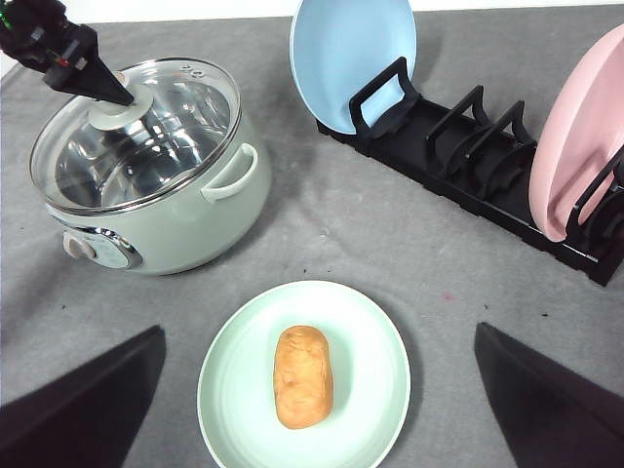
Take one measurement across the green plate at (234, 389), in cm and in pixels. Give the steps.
True size ≈ 19.9 cm
Opposite edges: (199, 374), (409, 374)
Size in the image = 409 - 199 = 210 px
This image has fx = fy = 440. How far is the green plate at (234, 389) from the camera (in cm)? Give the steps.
Distance = focal length × true size / size in the image = 440 × 19.9 / 210 = 41.7 cm
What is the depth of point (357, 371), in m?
0.42
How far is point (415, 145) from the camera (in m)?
0.57
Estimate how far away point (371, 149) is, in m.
0.58
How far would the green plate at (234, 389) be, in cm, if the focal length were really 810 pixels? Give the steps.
Distance = focal length × true size / size in the image = 810 × 19.9 / 210 = 76.8 cm
